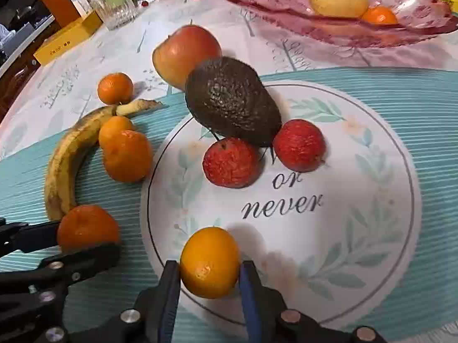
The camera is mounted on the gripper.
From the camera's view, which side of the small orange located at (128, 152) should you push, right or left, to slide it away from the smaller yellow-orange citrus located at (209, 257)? Right
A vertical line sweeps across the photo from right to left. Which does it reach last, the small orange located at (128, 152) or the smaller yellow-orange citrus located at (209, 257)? The small orange
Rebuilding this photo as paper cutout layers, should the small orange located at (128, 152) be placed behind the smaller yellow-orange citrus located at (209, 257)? Yes
